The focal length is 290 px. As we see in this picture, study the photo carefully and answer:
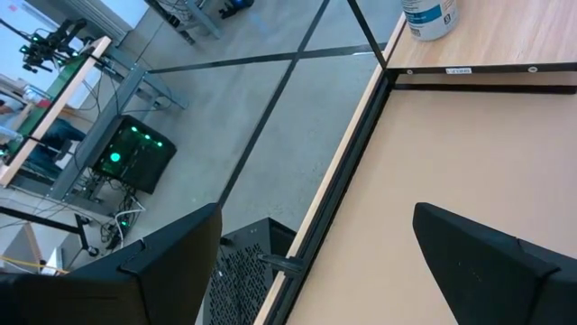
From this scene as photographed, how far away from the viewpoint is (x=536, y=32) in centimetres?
33.4

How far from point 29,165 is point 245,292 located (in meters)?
2.072

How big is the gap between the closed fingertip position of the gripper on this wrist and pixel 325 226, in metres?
0.305

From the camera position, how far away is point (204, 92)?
99.73 inches

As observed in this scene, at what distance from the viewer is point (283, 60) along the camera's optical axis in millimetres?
2090

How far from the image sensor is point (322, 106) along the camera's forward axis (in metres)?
1.611

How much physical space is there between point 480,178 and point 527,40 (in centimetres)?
16.8

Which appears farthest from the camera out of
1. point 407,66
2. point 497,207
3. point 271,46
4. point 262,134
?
point 271,46

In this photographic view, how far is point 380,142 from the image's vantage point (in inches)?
17.15

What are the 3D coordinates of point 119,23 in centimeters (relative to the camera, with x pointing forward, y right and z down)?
(371.2, -220.5, -181.5)

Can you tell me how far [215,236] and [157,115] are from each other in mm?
2955

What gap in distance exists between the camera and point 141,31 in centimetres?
389.1

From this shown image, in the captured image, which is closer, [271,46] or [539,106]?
[539,106]

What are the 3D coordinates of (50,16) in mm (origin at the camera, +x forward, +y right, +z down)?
(3375, -2803, -1733)

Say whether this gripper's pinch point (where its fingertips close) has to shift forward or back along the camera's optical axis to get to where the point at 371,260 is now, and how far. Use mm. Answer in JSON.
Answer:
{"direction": "forward", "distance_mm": 253}

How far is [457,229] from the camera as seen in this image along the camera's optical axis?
83 millimetres

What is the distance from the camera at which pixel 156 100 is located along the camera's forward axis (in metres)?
2.543

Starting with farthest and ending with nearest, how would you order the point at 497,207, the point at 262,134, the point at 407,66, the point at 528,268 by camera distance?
the point at 262,134 > the point at 407,66 > the point at 497,207 > the point at 528,268

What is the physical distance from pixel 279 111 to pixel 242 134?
29.2cm

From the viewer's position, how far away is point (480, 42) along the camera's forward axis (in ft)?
1.214

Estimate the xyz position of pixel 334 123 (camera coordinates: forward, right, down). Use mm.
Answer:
(1490, 223, -214)

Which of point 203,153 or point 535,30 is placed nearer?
point 535,30

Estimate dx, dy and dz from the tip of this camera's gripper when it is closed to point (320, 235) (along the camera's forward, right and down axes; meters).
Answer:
(0.290, 0.030, 0.076)

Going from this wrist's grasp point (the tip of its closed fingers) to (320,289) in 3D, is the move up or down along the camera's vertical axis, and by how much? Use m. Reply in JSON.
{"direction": "down", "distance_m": 0.139}

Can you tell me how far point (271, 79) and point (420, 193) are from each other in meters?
1.808

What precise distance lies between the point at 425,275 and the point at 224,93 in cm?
221.4

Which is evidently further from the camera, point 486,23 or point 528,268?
point 486,23
